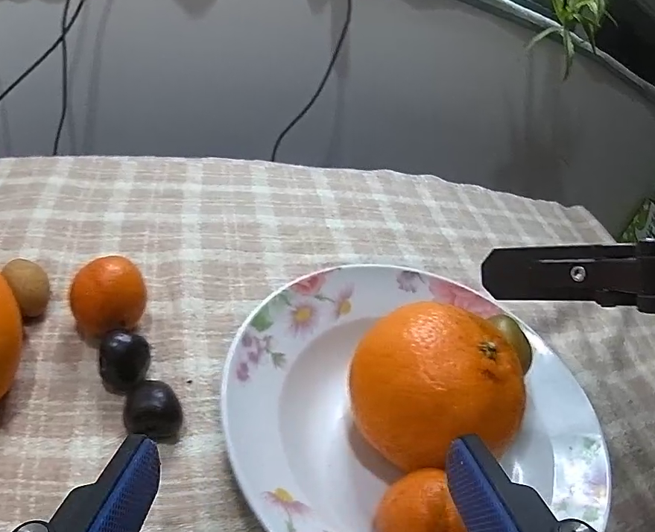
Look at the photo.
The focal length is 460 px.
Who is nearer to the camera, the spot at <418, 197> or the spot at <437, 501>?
the spot at <437, 501>
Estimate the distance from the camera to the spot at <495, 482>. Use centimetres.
about 8.7 centimetres
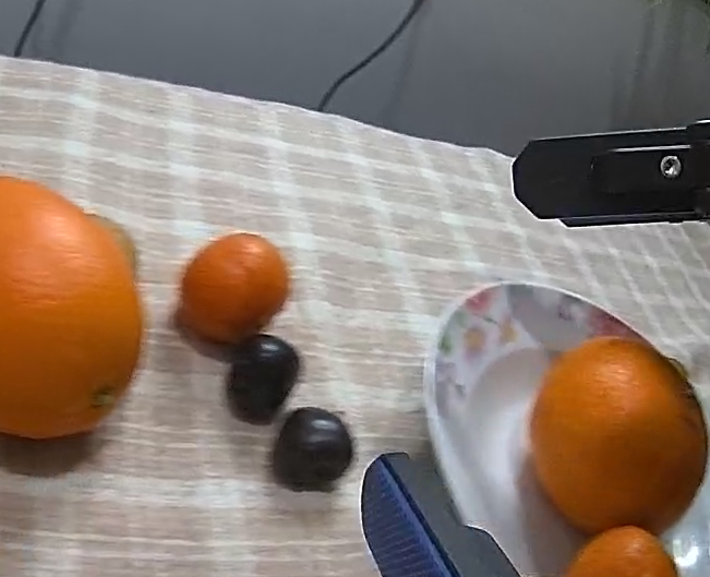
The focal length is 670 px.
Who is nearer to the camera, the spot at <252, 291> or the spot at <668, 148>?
the spot at <668, 148>
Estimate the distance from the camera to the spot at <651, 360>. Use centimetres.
about 22.2 centimetres
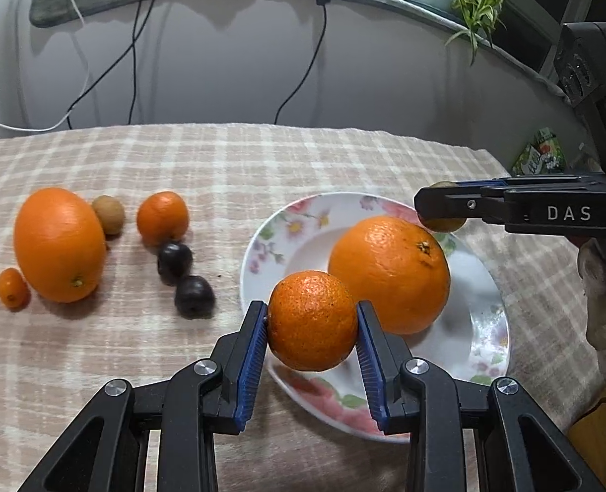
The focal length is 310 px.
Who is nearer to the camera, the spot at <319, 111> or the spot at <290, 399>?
the spot at <290, 399>
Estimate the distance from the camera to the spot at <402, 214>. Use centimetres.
about 23.3 centimetres
